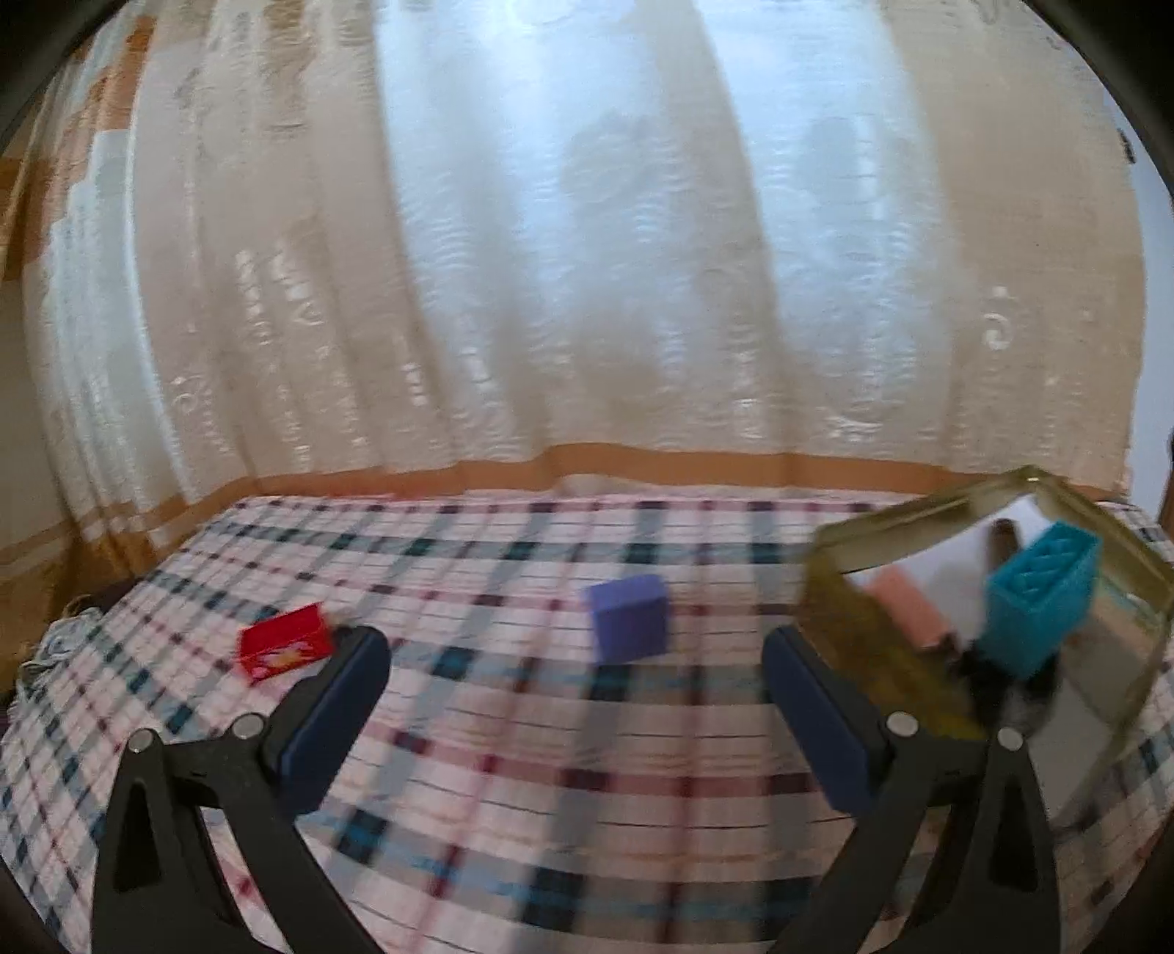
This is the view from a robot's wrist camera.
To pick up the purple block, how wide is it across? Just about 38mm.
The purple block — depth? Roughly 204mm from the viewpoint.
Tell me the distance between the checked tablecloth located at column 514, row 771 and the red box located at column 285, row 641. ~158mm
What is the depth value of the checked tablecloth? Estimated at 165mm.
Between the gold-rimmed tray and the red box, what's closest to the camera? The gold-rimmed tray sits closer.
